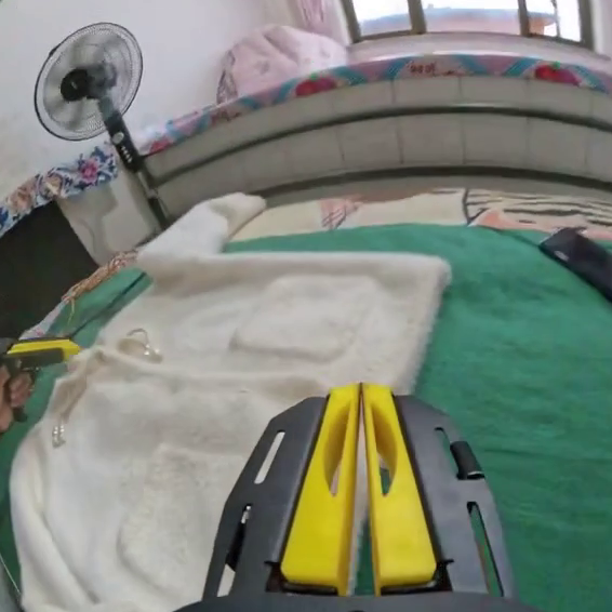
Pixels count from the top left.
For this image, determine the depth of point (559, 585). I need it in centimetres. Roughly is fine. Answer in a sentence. From the viewpoint of this photo, point (559, 585) is 10 centimeters away.
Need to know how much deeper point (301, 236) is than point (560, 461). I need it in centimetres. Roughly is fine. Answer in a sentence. The depth of point (301, 236) minus the depth of point (560, 461) comes out to 48 centimeters.
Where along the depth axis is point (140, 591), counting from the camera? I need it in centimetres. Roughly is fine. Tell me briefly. Along the camera's viewing axis, point (140, 591) is 18 centimeters out.
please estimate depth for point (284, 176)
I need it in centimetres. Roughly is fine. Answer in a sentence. From the viewpoint of this photo, point (284, 176) is 144 centimeters away.
